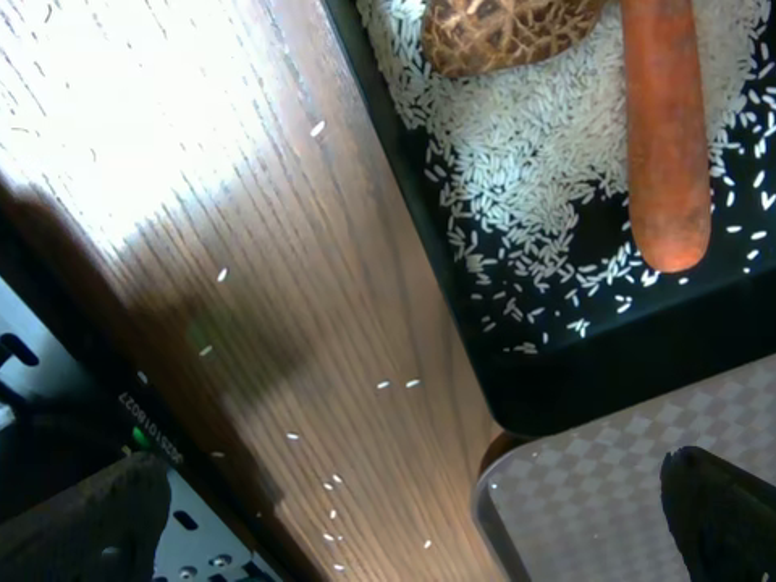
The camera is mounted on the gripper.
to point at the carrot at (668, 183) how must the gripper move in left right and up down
I'd say 90 millimeters right and 25 millimeters up.
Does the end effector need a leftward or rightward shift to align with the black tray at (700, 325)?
Right.
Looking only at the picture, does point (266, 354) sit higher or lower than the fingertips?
In the picture, point (266, 354) appears higher than the fingertips.
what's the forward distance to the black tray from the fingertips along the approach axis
Around 141 millimeters forward.
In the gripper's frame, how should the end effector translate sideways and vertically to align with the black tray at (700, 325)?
Go 133 millimeters right and 49 millimeters down.
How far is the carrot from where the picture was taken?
Its depth is about 187 millimeters.
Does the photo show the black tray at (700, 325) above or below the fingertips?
The black tray at (700, 325) appears above the fingertips in the photo.
